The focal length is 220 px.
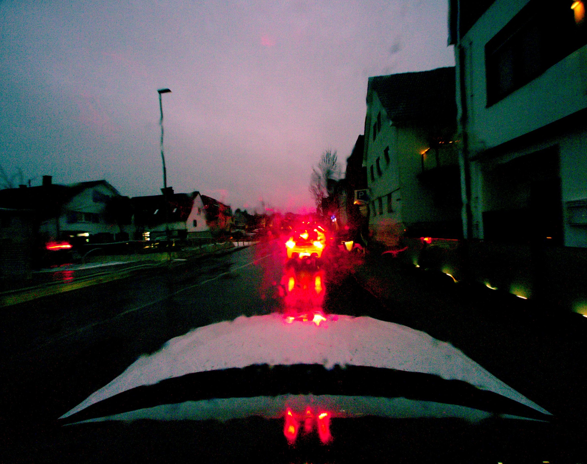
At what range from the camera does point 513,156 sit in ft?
18.3

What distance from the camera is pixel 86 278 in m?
6.99

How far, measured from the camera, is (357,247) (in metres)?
13.2

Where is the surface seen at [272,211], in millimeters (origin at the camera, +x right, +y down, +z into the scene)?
(-4733, -3623, 41953)

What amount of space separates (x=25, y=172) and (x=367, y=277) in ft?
58.0

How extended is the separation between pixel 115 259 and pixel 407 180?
16.6 metres

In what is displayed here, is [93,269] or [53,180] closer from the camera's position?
[93,269]

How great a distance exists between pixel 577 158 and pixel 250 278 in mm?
8152

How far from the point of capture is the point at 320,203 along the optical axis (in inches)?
803

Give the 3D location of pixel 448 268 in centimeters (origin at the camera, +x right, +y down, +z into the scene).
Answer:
(348, 86, 507)

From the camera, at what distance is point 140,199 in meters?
43.4

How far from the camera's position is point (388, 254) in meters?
11.1

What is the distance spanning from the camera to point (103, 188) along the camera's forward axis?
25.1 meters

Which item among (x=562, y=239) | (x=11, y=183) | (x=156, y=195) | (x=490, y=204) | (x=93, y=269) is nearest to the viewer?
(x=562, y=239)

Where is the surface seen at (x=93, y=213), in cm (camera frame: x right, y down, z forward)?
(-2213, -185, 2379)

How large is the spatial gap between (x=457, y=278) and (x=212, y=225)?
2201 inches

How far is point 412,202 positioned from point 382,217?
3899mm

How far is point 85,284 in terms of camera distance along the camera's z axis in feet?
22.0

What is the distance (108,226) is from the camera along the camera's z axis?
83.1ft

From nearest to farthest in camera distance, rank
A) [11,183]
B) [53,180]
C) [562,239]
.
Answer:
1. [562,239]
2. [11,183]
3. [53,180]

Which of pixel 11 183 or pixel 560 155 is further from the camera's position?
pixel 11 183

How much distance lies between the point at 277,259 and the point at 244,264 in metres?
1.99

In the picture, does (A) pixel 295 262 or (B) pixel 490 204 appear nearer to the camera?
(B) pixel 490 204
